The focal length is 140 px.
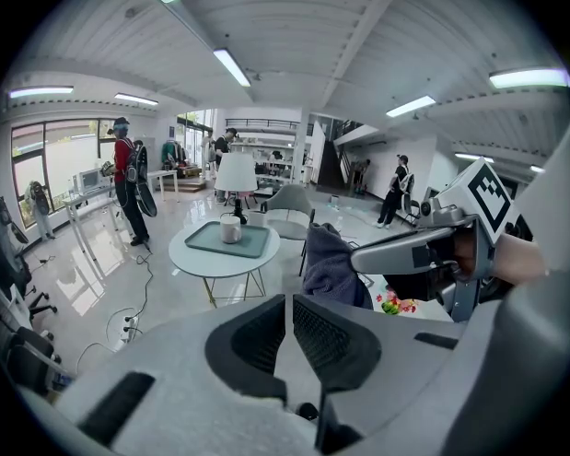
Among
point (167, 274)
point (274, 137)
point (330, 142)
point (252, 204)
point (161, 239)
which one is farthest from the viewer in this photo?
point (330, 142)

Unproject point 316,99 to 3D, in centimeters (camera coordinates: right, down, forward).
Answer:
(78.2, -326.0, 275.1)

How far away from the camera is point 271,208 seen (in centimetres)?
140.3

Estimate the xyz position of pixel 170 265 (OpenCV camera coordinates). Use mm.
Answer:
(-1177, 389, 1183)

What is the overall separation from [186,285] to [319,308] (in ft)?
4.540

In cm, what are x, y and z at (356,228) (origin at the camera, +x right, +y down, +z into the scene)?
(151.6, 0.0, 274.6)

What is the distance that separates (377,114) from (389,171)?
214.9 cm

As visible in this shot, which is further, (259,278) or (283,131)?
(283,131)

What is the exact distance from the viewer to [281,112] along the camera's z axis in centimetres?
358.0

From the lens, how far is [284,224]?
1.346 metres

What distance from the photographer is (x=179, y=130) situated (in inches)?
144.43

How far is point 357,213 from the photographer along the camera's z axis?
3695 millimetres

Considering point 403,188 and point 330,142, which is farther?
point 330,142

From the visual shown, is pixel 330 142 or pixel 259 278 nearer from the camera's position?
pixel 259 278

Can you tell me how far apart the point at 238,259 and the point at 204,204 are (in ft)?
9.560

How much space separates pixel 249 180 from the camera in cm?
61.7

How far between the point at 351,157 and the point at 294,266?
6.419 m

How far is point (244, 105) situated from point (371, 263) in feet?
15.475

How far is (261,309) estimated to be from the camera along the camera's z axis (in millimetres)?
81

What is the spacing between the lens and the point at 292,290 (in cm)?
118.0

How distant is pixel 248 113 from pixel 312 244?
5200mm

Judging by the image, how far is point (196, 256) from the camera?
45.4cm

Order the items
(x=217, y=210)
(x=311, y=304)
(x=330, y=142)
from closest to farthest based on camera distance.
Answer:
(x=311, y=304)
(x=217, y=210)
(x=330, y=142)
